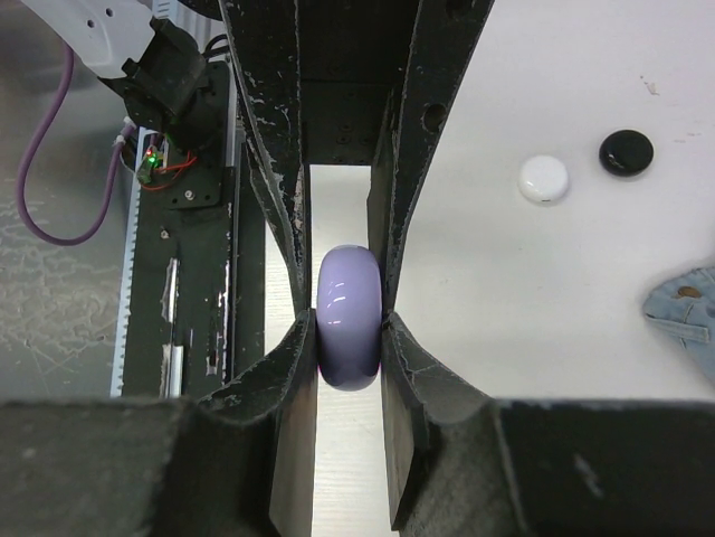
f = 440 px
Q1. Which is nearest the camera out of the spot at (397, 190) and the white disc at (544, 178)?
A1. Pretty sure it's the spot at (397, 190).

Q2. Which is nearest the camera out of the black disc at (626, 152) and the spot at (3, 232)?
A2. Pretty sure it's the black disc at (626, 152).

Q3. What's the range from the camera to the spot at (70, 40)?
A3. The spot at (70, 40) sits about 35.5 cm away.

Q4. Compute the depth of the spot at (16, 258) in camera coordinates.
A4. It's 51.8 cm away.

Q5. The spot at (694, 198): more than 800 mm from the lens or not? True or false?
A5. false

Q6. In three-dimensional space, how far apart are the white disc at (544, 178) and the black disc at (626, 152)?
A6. Somewhere around 8.4 cm.

